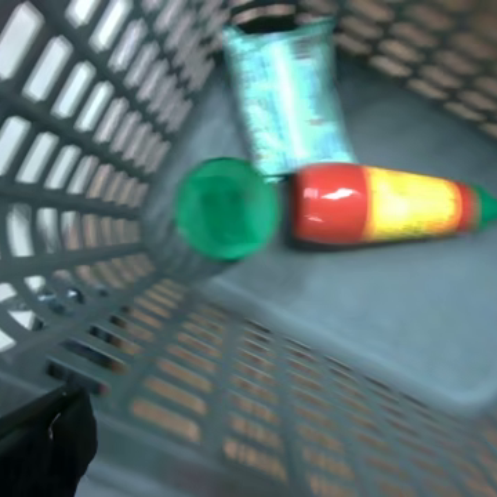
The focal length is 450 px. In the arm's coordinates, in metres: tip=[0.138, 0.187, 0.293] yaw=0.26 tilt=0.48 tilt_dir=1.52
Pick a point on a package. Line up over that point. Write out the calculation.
Package: at (280, 62)
Going straight down, the gripper lands at: (256, 290)
Error right in the image ≈ 0.014 m
Error up in the image ≈ 0.173 m
Image right, in the arm's axes = (cos(yaw), sin(yaw)) = (cos(0.26), sin(0.26)) = (0.966, 0.257)
Image up, in the arm's axes = (-sin(yaw), cos(yaw)) = (-0.257, 0.966)
Move = error right * image right + error up * image up = 0.014 * (0.966, 0.257) + 0.173 * (-0.257, 0.966) = (-0.031, 0.171) m
New position = tip + move = (0.138, 0.187) + (-0.031, 0.171) = (0.107, 0.358) m
Length of the move = sqrt((-0.031)^2 + 0.171^2) = 0.174 m
Lined up already (within 0.02 m)? 0.174 >= 0.02, so no
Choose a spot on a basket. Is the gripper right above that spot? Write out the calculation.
Basket: at (69, 115)
Going straight down, the gripper lands at: (256, 290)
Error right in the image ≈ -0.094 m
Error up in the image ≈ 0.095 m
Image right, in the arm's axes = (cos(yaw), sin(yaw)) = (cos(0.26), sin(0.26)) = (0.966, 0.257)
Image up, in the arm's axes = (-sin(yaw), cos(yaw)) = (-0.257, 0.966)
Move = error right * image right + error up * image up = -0.094 * (0.966, 0.257) + 0.095 * (-0.257, 0.966) = (-0.115, 0.068) m
New position = tip + move = (0.138, 0.187) + (-0.115, 0.068) = (0.023, 0.255) m
Length of the move = sqrt((-0.115)^2 + 0.068^2) = 0.134 m
Lined up (within 0.02 m)? 0.134 >= 0.02, so no
